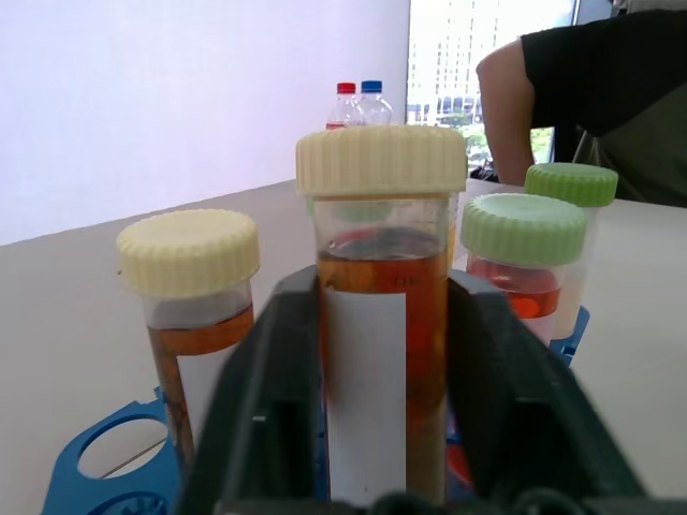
From the look of it, the point at (x=70, y=47) is 64 centimeters from the camera.
The image puts the person at pixel (x=586, y=96) at a depth of 74 centimeters.
Straight-line distance, the point at (x=307, y=318) to the person at pixel (x=586, y=96): 84 centimeters.
Going straight from the point at (x=70, y=47) to the point at (x=243, y=127) covers 34 centimeters.
The depth of the pale-yellow cap at pixel (x=381, y=163) is 8 centimeters.
In camera coordinates, the point at (x=307, y=318) has a depth of 8 centimeters.
The camera sees the point at (x=439, y=395) at a depth of 9 centimeters.
